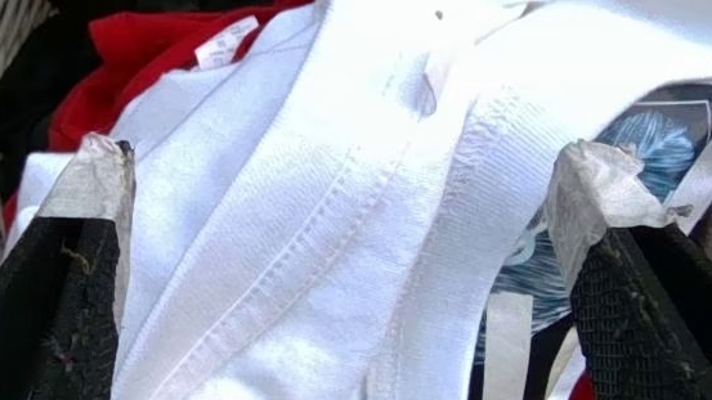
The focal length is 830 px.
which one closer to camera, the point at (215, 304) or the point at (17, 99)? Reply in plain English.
The point at (215, 304) sits closer.
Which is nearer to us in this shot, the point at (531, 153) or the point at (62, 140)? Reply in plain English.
The point at (531, 153) is closer to the camera.
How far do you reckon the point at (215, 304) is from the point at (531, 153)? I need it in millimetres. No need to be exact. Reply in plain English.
Approximately 64mm.
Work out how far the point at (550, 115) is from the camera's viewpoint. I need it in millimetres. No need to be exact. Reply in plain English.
The camera is 154mm from the point at (550, 115).
